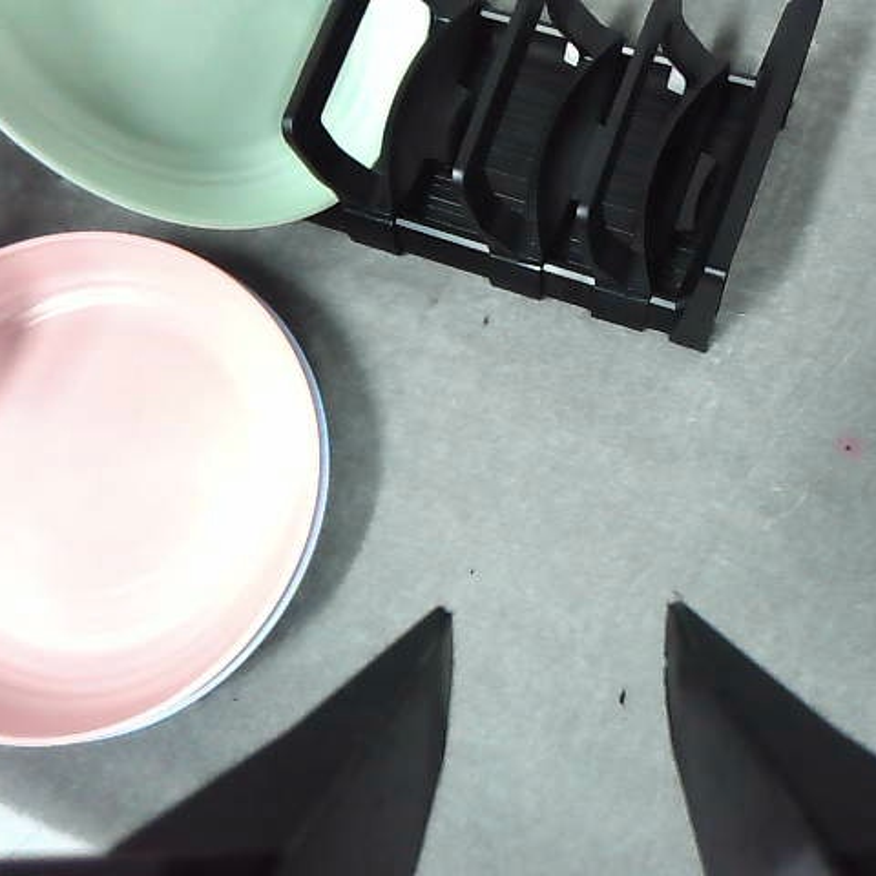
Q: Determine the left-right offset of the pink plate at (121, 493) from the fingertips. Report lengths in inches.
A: left 7.2 inches
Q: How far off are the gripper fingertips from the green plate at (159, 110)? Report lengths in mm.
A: about 293 millimeters
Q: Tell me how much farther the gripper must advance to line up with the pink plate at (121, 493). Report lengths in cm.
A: about 21.2 centimeters
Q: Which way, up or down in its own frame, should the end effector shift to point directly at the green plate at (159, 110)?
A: up
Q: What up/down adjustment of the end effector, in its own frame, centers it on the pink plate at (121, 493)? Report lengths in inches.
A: down 3.0 inches
